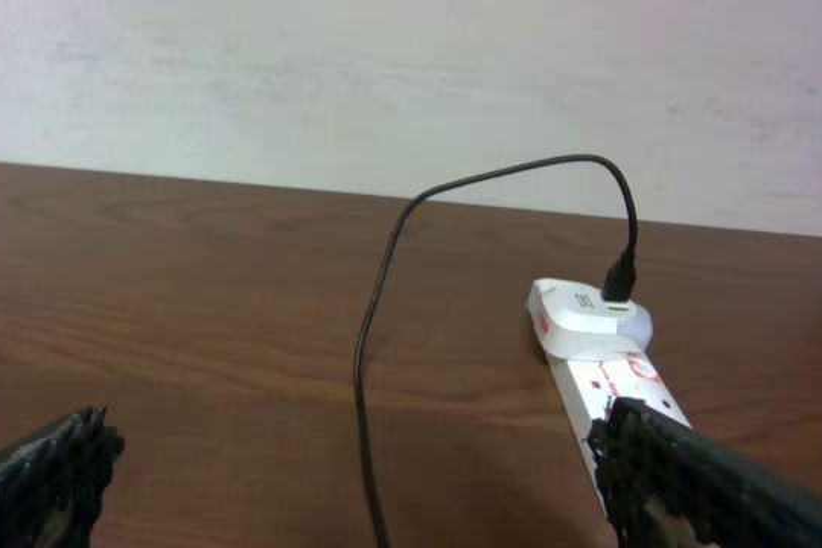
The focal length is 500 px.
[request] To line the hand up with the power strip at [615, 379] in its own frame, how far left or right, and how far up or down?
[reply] 17.0 centimeters to the right; 12.0 centimeters down
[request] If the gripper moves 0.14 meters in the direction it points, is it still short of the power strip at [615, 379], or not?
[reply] yes
